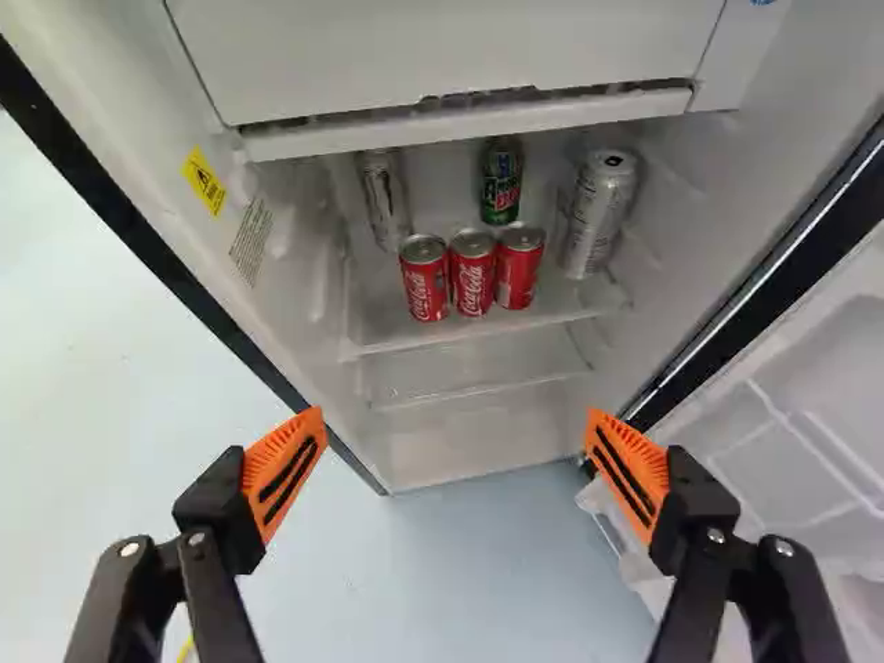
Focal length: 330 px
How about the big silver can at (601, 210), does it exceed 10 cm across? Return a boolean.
false
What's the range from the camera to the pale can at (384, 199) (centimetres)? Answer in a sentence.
Measured from the camera, the pale can at (384, 199) is 46 cm away.
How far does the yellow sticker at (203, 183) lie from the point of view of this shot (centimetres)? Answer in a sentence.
The distance between the lens and the yellow sticker at (203, 183) is 20 cm.
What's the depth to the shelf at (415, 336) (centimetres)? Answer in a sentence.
The distance between the lens and the shelf at (415, 336) is 43 cm.
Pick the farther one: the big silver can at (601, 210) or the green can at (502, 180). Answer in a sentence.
Between the green can at (502, 180) and the big silver can at (601, 210), the one that lies farther from the camera is the green can.
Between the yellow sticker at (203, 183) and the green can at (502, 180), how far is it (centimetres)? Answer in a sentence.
The direct distance between the green can at (502, 180) and the yellow sticker at (203, 183) works out to 40 cm.
